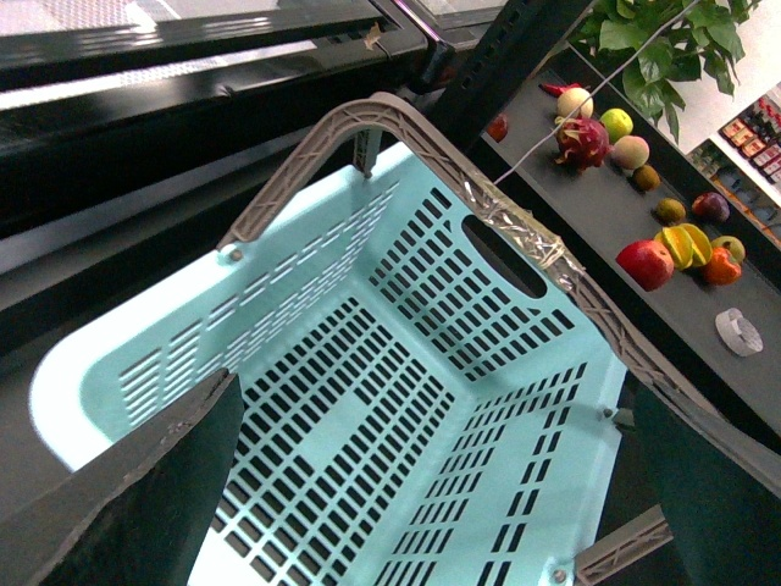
Fingertips to the basket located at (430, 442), what's the distance? In centimetres, please. Roughly is fine. Format: JSON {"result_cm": 44}
